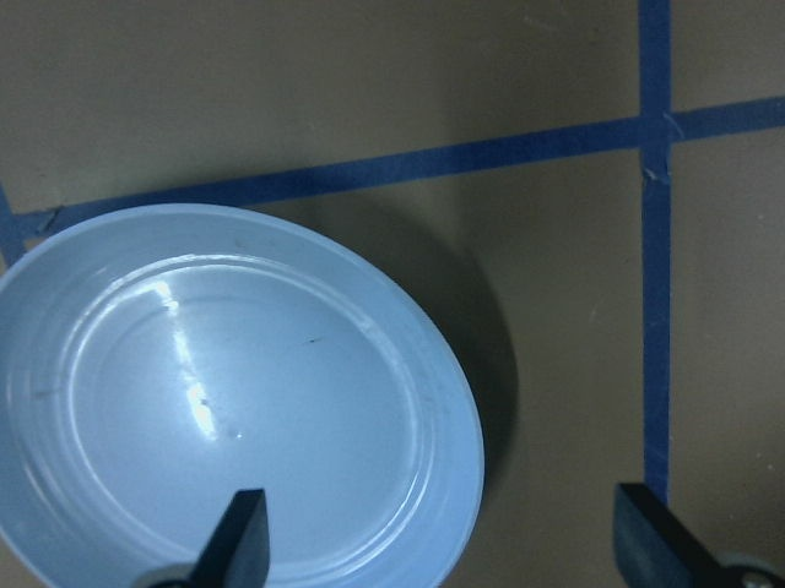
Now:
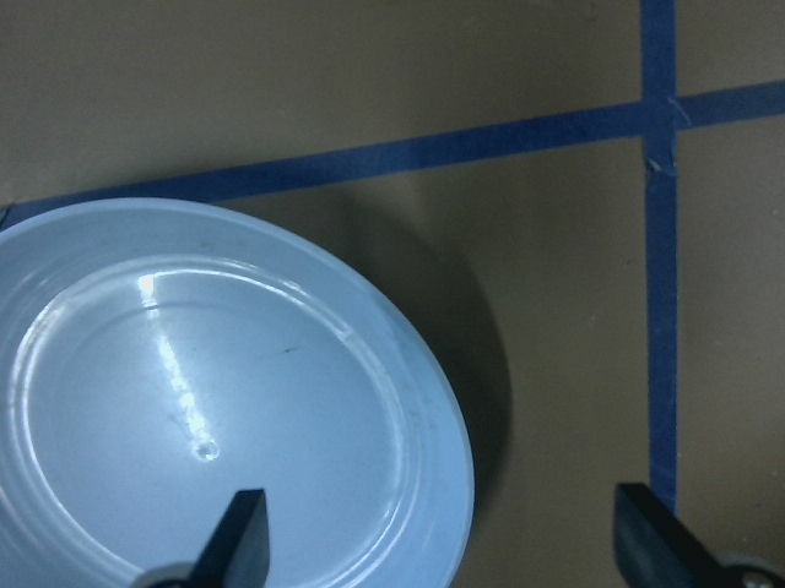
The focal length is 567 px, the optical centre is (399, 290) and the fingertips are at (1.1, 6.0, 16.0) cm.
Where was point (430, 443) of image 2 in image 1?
[443, 426]
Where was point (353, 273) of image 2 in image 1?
[375, 271]
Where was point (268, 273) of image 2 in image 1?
[296, 271]
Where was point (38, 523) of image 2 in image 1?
[79, 501]
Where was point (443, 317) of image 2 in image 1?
[456, 311]
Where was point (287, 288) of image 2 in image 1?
[313, 284]
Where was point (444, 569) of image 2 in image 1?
[455, 542]
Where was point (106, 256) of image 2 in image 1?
[148, 255]
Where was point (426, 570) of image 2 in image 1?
[438, 542]
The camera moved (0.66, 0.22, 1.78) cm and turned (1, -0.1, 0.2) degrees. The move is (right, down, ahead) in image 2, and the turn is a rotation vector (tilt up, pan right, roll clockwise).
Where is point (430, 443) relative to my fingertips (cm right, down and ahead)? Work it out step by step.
In image 1: (443, 426)
Lens distortion: small
Without the rotation = (443, 426) rotated by (-1, 0.1, -0.2) degrees = (445, 436)
Shift in x = 445 - 430 = 15 px
Pixels from centre = 445 - 399 = 46 px
Depth = (focal length · move right - pixels from centre · move ahead) / shift = (567 · 0.66 - 46 · 1.78) / 15 = (374.22 - 81.88) / 15 = 292.34 / 15 = 19.5 cm
Right of the camera = (x - centre x) · depth / focal length = (430 - 399) · 19.5 / 567 = 1.1 cm
Down from the camera = (y - centre y) · depth / focal length = (443 - 290) · 19.5 / 567 = 5.3 cm
Offset = (right, down, depth) - fingertips = (1.1, 5.3, 19.5) - (1.1, 6.0, 16.0) = (0.0, -0.7, 3.5) cm
Would closing now pinch that exact spot? no
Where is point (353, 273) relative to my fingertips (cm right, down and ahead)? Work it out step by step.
In image 1: (375, 271)
Lens distortion: small
Without the rotation = (375, 271) rotated by (-1, 0.1, -0.2) degrees = (376, 281)
Shift in x = 376 - 353 = 23 px
Pixels from centre = 376 - 399 = -23 px
Depth = (focal length · move right - pixels from centre · move ahead) / shift = (567 · 0.66 - (-23) · 1.78) / 23 = (374.22 - (-40.94)) / 23 = 415.16 / 23 = 18.1 cm
Right of the camera = (x - centre x) · depth / focal length = (353 - 399) · 18.1 / 567 = -1.5 cm
Down from the camera = (y - centre y) · depth / focal length = (273 - 290) · 18.1 / 567 = -0.5 cm
Offset = (right, down, depth) - fingertips = (-1.5, -0.5, 18.1) - (1.1, 6.0, 16.0) = (-2.6, -6.5, 2.1) cm
Would closing now pinch that exact spot? no
